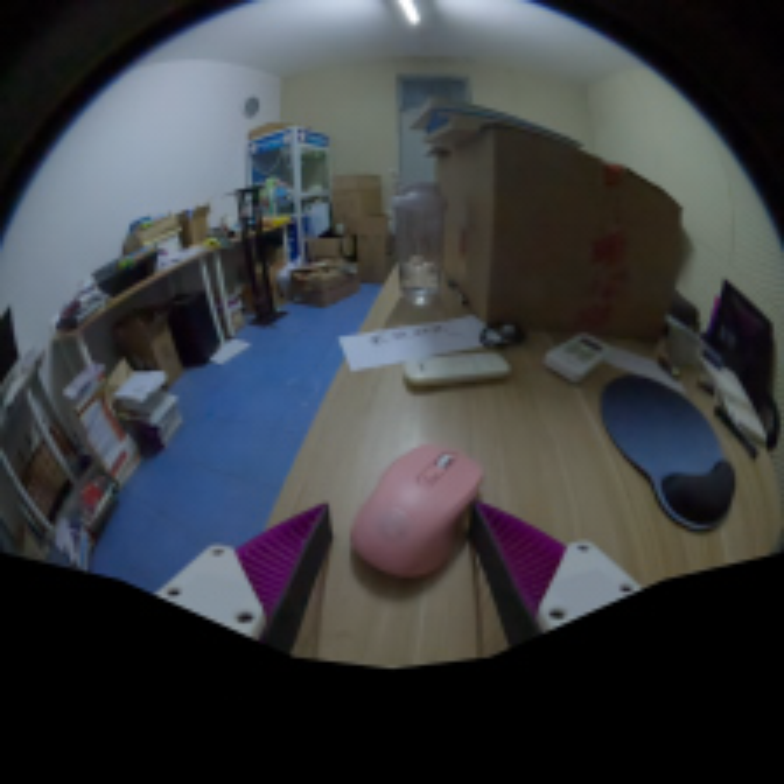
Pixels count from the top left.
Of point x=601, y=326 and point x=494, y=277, point x=494, y=277 is higher.
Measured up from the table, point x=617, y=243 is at 170 mm.
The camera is 194 mm above the table.
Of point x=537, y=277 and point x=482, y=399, point x=537, y=277 is higher.
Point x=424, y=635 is 0 mm above the table.
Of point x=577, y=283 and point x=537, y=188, point x=577, y=283 is lower.
